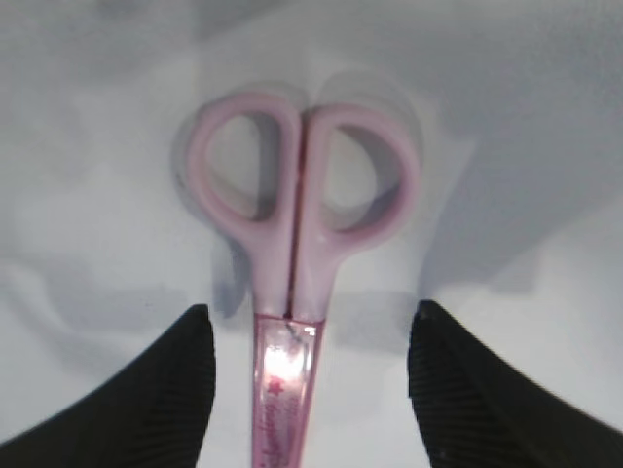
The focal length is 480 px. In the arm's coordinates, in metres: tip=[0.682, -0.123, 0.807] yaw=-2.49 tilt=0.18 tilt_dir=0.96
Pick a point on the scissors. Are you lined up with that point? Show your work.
Scissors: pixel (291, 258)
Where the gripper would land: (308, 316)
Gap right in the picture: about -0.004 m
Gap up in the picture: about 0.019 m
Picture right, in the arm's axes = (cos(yaw), sin(yaw)) = (cos(-2.49), sin(-2.49)) = (-0.795, -0.606)
Picture up, in the arm's axes = (-sin(yaw), cos(yaw)) = (0.606, -0.795)
Move = gap right * picture right + gap up * picture up = -0.004 * (-0.795, -0.606) + 0.019 * (0.606, -0.795) = (0.015, -0.013) m
New position = tip + move = (0.682, -0.123) + (0.015, -0.013) = (0.697, -0.136) m
Length of the move = sqrt(0.015^2 + (-0.013)^2) = 0.01985 m
Lined up (within 0.02 m)? 0.01985 < 0.02, so yes
